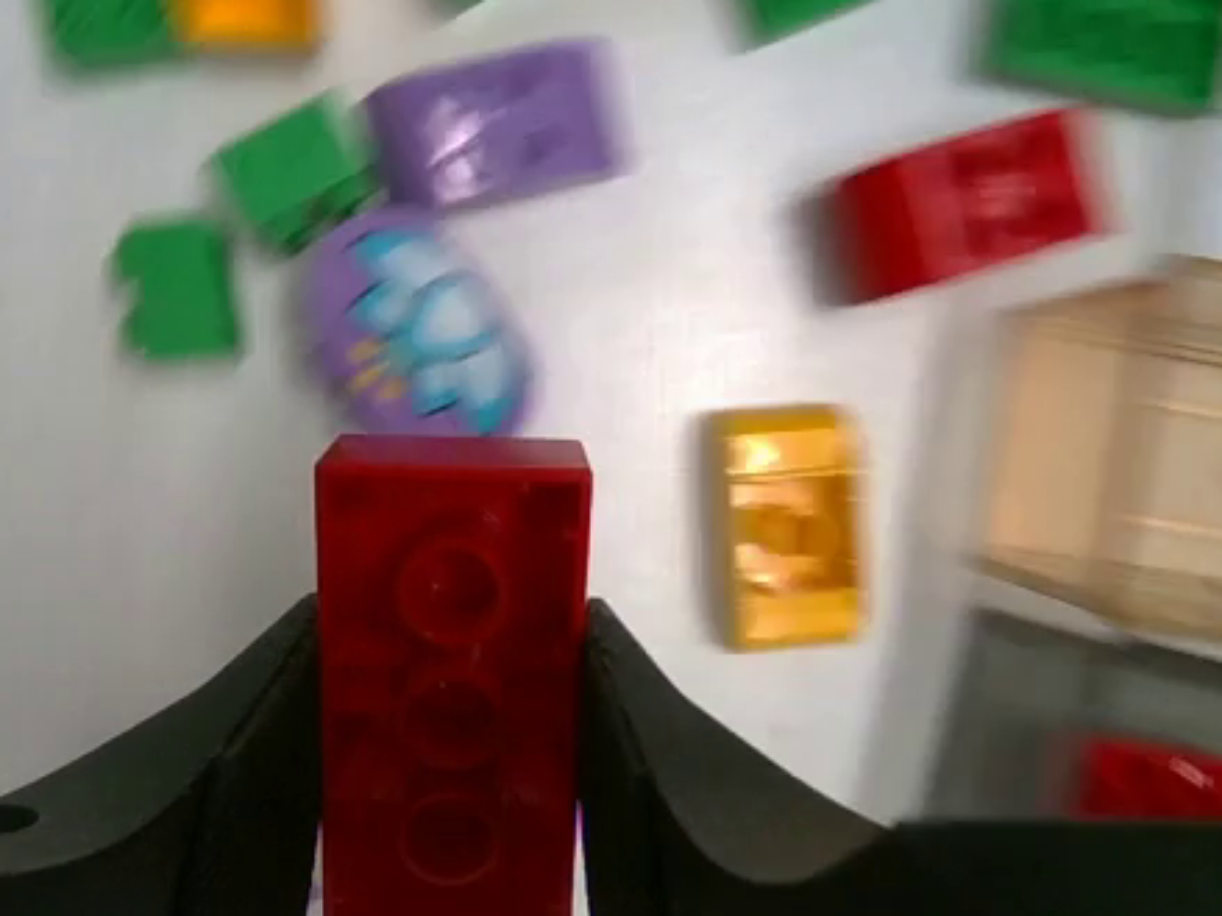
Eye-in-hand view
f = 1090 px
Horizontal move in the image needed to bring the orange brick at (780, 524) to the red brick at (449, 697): left.
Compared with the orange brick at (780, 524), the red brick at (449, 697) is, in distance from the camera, closer.
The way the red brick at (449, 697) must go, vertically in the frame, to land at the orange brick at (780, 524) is up.
